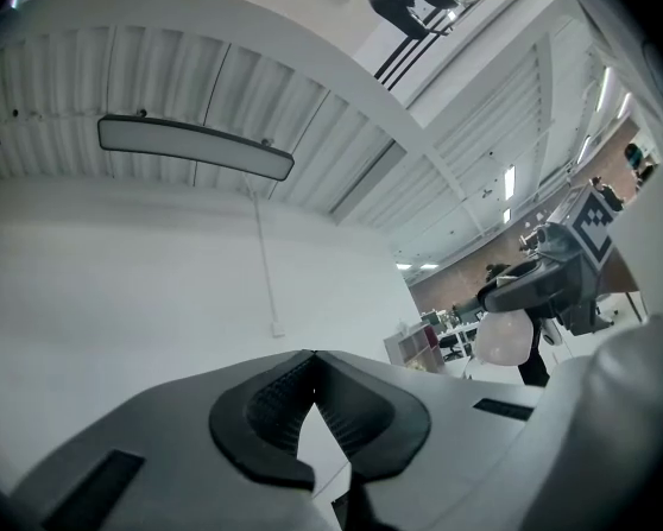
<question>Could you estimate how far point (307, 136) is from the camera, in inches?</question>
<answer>About 49.9 in.</answer>
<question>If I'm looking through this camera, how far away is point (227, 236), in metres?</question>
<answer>Maybe 1.236 m.</answer>
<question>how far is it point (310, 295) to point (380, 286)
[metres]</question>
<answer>That's roughly 1.038 m.</answer>
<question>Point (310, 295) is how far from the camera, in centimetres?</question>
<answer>Point (310, 295) sits about 145.2 cm away.</answer>
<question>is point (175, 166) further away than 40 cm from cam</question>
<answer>Yes</answer>
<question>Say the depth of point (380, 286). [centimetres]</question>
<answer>The depth is 215.0 cm.</answer>
